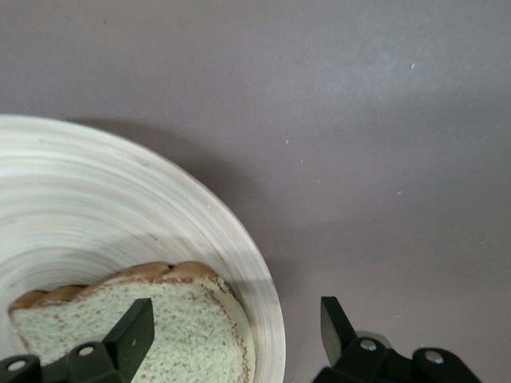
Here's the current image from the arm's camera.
Query: To point the jaws dead-on at the plate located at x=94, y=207, how much should they move horizontally and vertically in the gripper's own frame?
Result: The offset is 8.8cm to the left and 4.8cm up.
Query: Across and up/down, how far is the bread from where the TCP is pointing?
Result: Move the gripper 2.3cm to the left and 3.7cm down.
Query: Would moving the gripper 4cm in its pointing direction leave it still before the bread? (yes/no)
Result: no
Query: How far must you still advance to be level with the plate?
Result: About 3.0cm along the axis.
